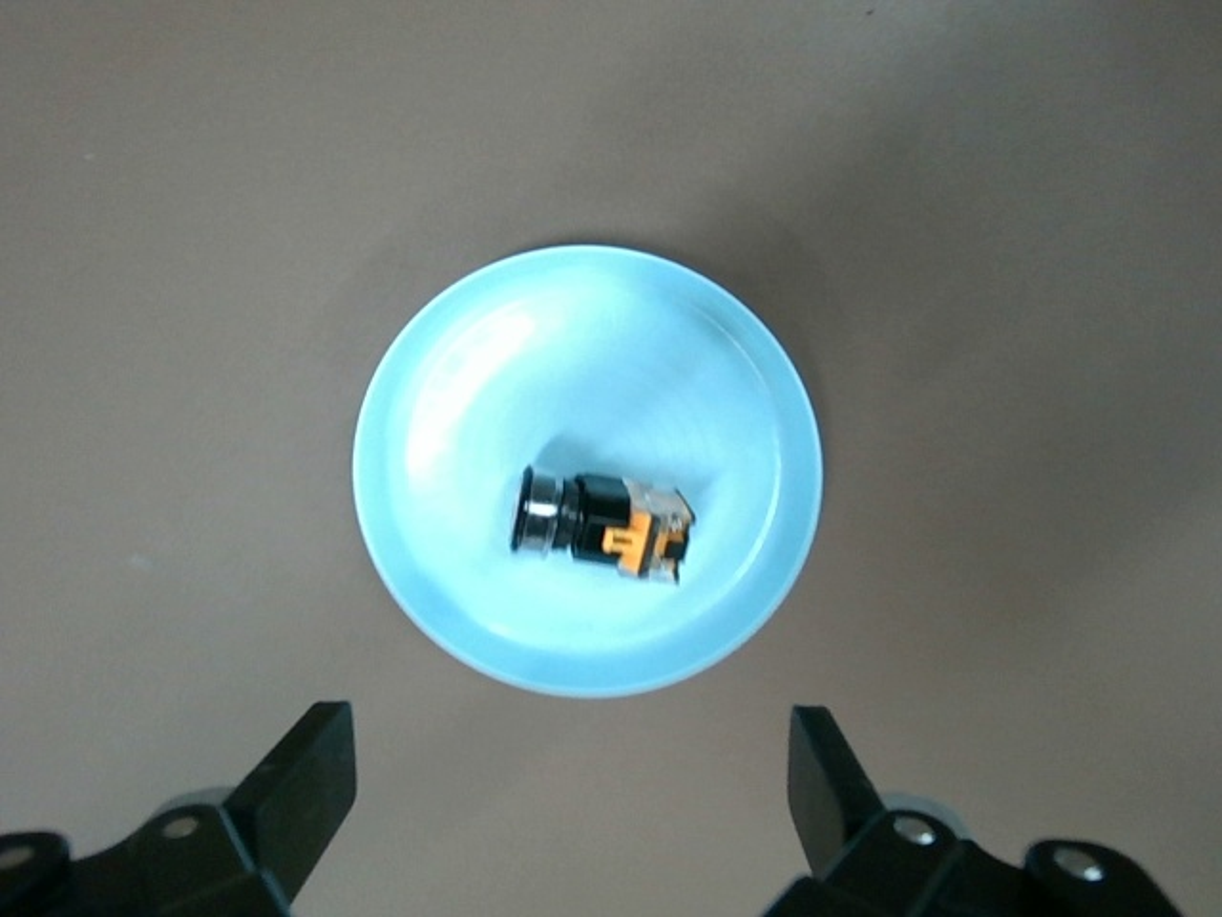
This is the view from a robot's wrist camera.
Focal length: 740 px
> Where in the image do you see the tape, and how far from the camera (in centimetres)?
I can't tell, because I don't see any tape.
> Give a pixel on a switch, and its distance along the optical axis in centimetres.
(602, 526), 27.5 cm
